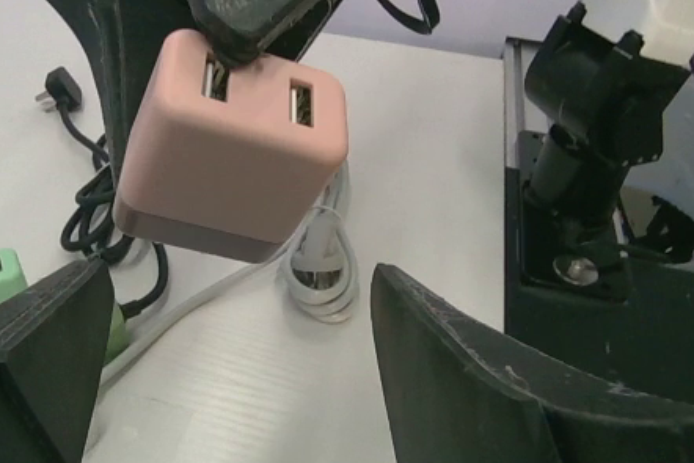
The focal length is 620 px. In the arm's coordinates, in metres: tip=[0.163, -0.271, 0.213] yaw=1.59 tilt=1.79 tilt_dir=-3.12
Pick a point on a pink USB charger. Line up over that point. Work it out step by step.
Pink USB charger: at (233, 143)
Spot straight below the gripper: (239, 270)
Gap right in the picture ≈ -0.001 m
Gap up in the picture ≈ -0.012 m (as if seen from straight overhead; perspective puts the point's pixel above the landing spot)
Picture right, in the arm's axes = (cos(yaw), sin(yaw)) = (cos(1.59), sin(1.59)) = (-0.019, 1.000)
Picture up, in the arm's axes = (-sin(yaw), cos(yaw)) = (-1.000, -0.019)
Move = gap right × picture right + gap up × picture up = -0.001 × (-0.019, 1.000) + (-0.012) × (-1.000, -0.019) = (0.012, -0.001) m
Goal = tip + move = (0.163, -0.271) + (0.012, -0.001) = (0.175, -0.272) m
Distance to move = √(0.012² + (-0.001)²) = 0.012 m
Already lined up (within 0.02 m)? 0.012 < 0.02, so yes
